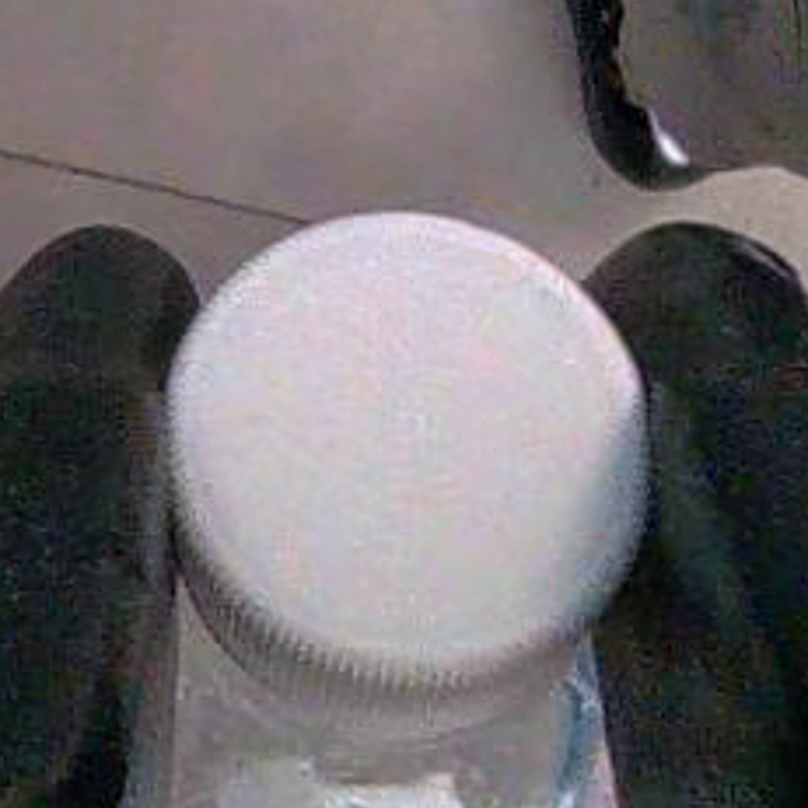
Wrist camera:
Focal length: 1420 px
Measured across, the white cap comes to 1.0 in.
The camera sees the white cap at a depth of 3.2 in.
